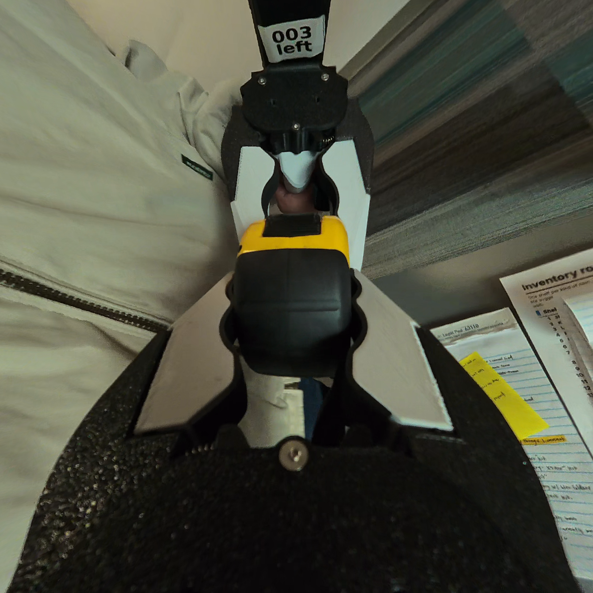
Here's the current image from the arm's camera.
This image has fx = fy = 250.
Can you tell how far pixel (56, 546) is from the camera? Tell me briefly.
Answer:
Pixel (56, 546) lies at roughly 4.3 centimetres from the camera.
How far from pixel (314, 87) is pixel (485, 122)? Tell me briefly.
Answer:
A straight line from pixel (485, 122) to pixel (314, 87) would be 139.3 centimetres long.
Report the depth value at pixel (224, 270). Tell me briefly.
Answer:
The camera sees pixel (224, 270) at a depth of 25.4 centimetres.
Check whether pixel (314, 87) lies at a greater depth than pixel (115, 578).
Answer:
Yep
